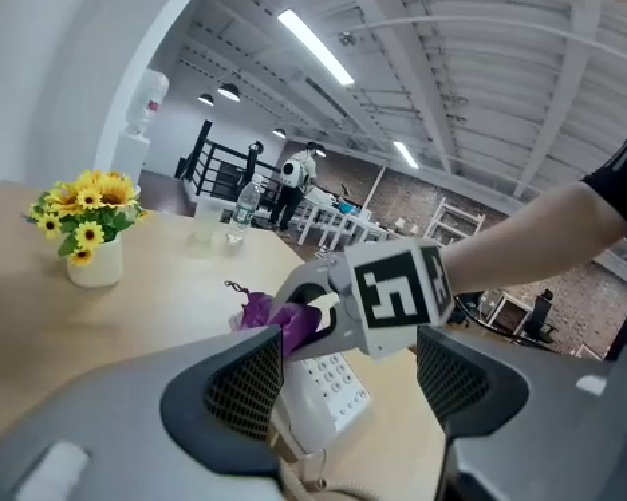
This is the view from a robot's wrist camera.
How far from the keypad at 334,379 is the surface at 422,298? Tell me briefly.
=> Close to 242 millimeters.
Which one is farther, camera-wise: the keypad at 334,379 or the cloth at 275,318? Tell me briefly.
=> That's the keypad.
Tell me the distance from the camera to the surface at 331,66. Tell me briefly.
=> Somewhere near 1883 millimeters.
